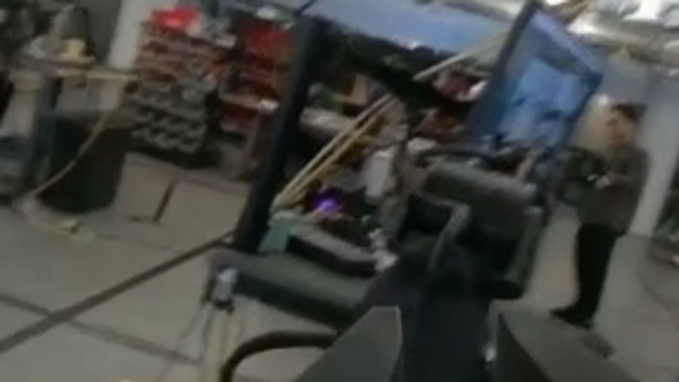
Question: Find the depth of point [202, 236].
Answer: 5.00 metres.

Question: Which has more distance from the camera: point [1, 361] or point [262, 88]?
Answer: Point [262, 88].

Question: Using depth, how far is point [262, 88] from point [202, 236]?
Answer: 1.34 metres.

